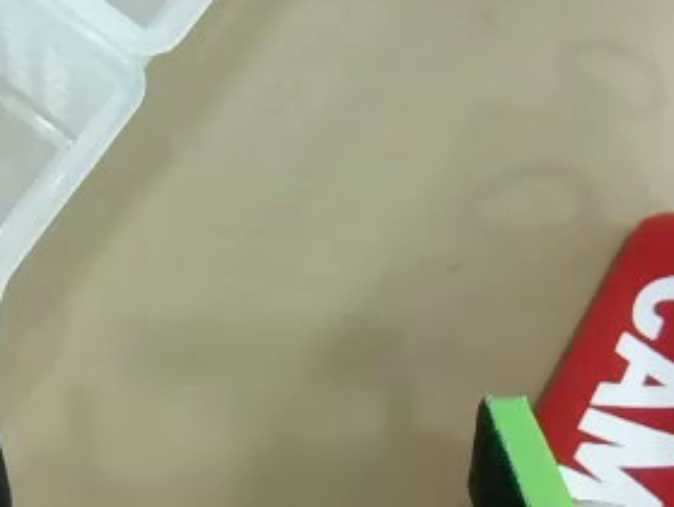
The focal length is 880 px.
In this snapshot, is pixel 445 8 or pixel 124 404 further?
pixel 445 8

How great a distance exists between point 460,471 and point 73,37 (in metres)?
0.182

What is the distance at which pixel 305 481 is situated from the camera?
0.264 m

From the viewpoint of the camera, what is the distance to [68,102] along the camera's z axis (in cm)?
22.1

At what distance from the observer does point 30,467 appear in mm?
241

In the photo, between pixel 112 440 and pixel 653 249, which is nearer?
pixel 112 440

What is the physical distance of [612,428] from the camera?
259mm

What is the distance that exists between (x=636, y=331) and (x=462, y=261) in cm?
6.1

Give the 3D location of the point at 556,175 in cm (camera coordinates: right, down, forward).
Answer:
(7.6, -2.6, 29.4)

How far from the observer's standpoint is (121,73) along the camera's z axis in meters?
0.182

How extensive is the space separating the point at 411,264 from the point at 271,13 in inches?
3.59

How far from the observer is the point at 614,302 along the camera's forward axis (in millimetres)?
282

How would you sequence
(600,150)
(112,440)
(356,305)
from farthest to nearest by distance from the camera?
(600,150) → (356,305) → (112,440)

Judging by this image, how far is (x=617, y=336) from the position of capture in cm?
27.5

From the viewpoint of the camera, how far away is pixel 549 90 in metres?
0.295

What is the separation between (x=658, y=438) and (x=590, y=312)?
0.055 m

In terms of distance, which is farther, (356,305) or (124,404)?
(356,305)

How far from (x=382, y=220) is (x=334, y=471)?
8.0 centimetres

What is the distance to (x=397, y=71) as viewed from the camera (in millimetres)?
280

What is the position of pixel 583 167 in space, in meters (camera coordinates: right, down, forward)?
(0.086, -0.029, 0.297)

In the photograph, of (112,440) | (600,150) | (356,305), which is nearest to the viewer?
(112,440)

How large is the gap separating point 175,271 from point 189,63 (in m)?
0.064

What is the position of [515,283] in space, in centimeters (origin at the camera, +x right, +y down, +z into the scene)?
(5.9, 1.0, 28.7)
